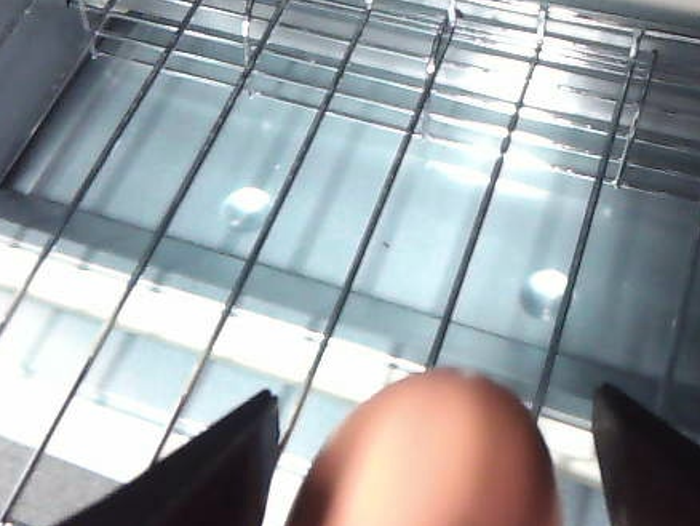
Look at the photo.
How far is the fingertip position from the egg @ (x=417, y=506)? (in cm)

My estimate: 2.7 cm.

